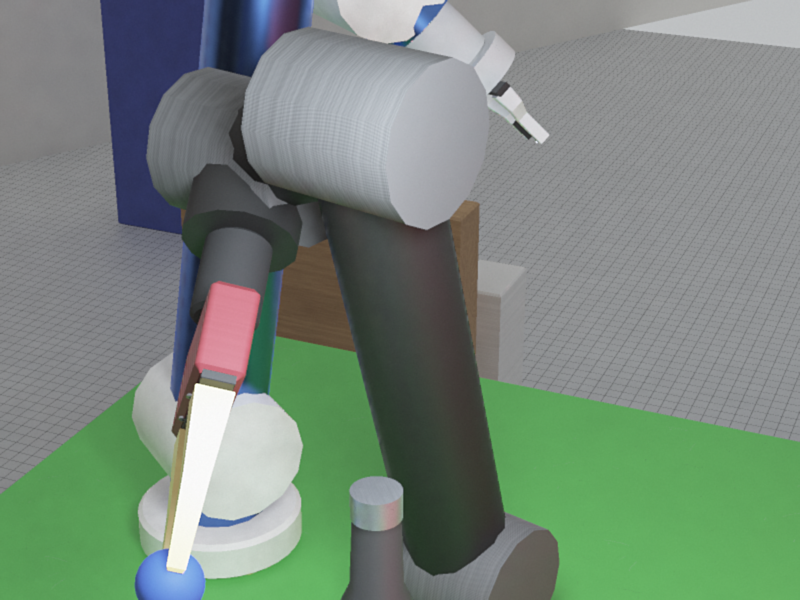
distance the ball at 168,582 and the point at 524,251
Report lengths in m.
around 2.65 m
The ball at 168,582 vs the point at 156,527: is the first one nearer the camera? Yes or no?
yes
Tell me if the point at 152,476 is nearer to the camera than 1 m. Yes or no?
no
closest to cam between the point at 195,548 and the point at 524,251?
the point at 195,548
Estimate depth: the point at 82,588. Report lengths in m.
around 1.26 m
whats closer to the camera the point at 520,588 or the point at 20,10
the point at 520,588
